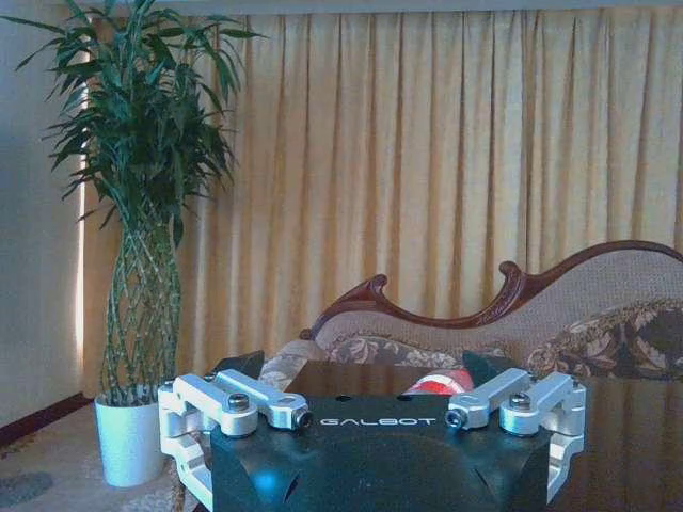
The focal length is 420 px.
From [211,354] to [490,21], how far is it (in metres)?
2.447

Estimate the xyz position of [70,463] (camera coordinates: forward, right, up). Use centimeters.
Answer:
(187.9, -123.5, -91.5)

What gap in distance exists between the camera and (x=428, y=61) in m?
2.329

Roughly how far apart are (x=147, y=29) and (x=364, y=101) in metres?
1.124

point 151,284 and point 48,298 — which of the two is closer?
point 151,284

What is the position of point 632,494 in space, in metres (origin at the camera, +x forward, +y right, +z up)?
(0.335, 0.231, -0.187)

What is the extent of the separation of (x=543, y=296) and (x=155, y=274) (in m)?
1.663

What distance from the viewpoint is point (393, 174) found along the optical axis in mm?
2350

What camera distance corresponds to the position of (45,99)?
2.213 m

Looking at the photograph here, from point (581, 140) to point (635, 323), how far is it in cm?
123.3

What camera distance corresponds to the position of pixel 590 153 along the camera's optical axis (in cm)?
228.2

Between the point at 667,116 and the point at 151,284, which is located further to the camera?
the point at 667,116

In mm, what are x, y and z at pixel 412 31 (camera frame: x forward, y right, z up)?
(2338, 383, 1289)

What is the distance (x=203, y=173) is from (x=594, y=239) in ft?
6.764

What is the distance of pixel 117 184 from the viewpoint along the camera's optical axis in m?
1.729

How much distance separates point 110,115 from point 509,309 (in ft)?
5.954

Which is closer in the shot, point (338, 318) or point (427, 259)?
point (338, 318)

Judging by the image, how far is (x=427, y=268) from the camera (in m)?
2.349

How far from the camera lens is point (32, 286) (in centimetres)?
218.0

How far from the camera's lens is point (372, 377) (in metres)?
0.616

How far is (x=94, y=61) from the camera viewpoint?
1.632 metres
